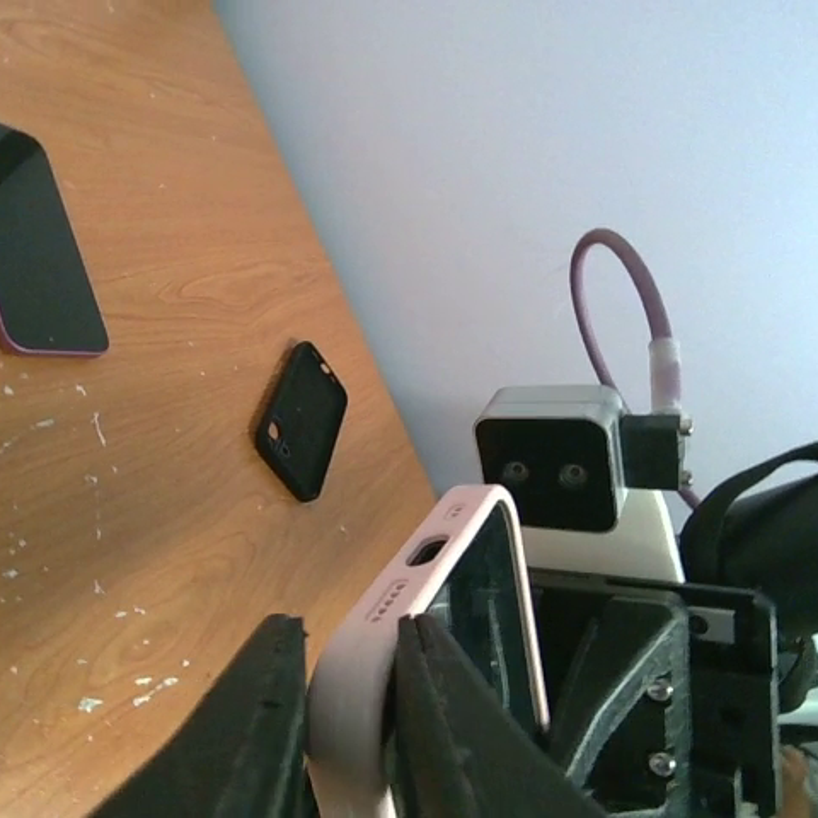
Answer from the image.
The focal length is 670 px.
Q1. how far left-right is the purple-edged phone relative to the hand
Measure in millimetres. Use a full sentence.
A1. Measured sideways from the fingers, the position of the purple-edged phone is 182 millimetres left.

Q2. How far is the purple-edged phone beyond where the jaws currently end, along the gripper axis, in millimetres? Use a full sentence.
A2. The forward offset of the purple-edged phone from the gripper's fingertips along the tool axis is 300 millimetres.

Q3. Vertical misalignment, gripper frame, to the purple-edged phone: how much and which way, in millimetres? Use a full sentence.
A3. For the arm to point straight at the purple-edged phone, its up/down shift in the gripper's own frame is 9 millimetres up.

